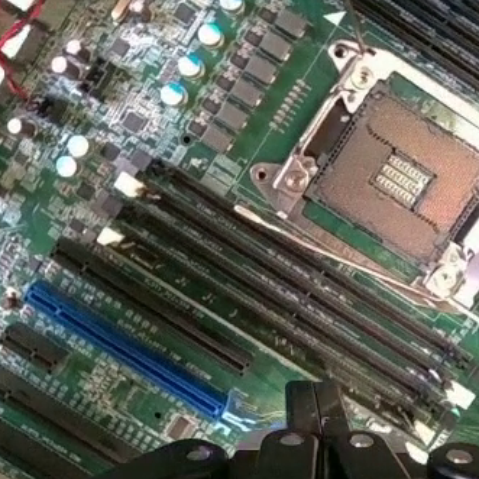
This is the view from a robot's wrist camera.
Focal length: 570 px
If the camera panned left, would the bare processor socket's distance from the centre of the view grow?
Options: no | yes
yes
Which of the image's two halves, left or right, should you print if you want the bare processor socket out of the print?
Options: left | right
left
